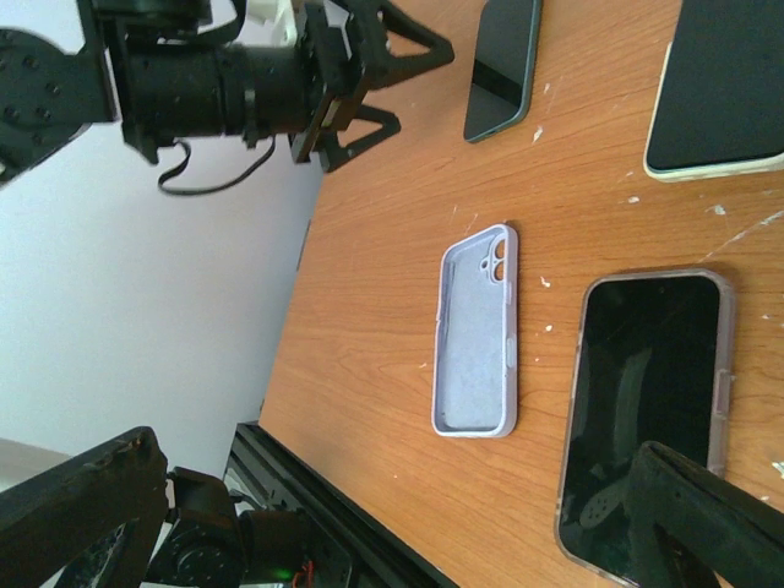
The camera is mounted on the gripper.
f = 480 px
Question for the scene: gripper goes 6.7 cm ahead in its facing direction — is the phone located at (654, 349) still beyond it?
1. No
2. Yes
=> 2
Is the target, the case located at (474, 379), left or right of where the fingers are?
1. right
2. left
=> 1
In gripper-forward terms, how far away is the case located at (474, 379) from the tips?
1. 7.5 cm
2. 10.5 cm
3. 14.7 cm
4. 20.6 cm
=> 4
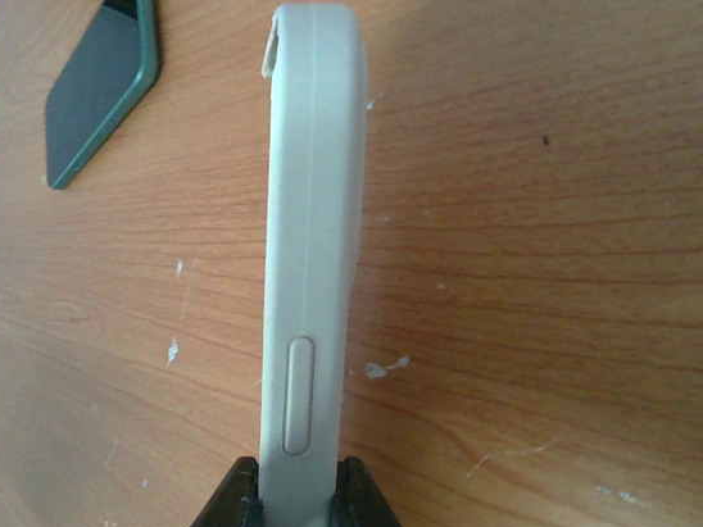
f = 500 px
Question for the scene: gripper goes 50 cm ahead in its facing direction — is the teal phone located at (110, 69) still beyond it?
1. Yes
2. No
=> 2
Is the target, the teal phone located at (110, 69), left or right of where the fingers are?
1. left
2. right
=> 1
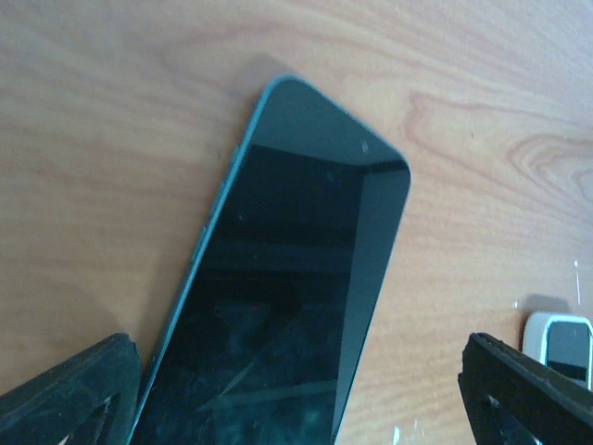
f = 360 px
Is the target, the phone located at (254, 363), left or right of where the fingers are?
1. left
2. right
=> 1
